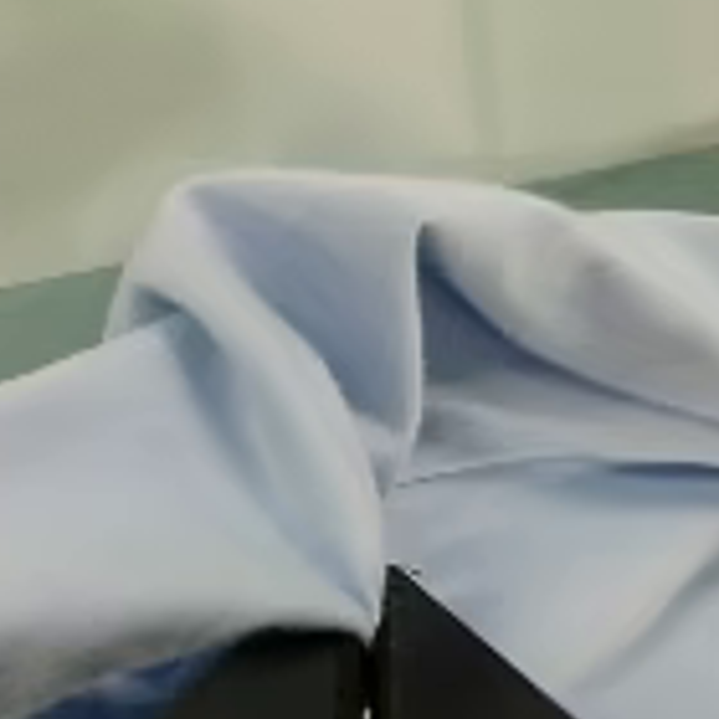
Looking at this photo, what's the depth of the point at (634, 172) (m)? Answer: 0.221 m
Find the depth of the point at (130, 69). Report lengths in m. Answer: 0.192 m
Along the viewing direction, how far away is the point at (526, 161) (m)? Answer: 0.214 m
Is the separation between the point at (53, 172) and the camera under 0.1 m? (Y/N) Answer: N
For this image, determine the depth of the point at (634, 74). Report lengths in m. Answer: 0.218 m
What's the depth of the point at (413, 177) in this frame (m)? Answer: 0.208 m
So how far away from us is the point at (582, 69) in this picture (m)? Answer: 0.214 m
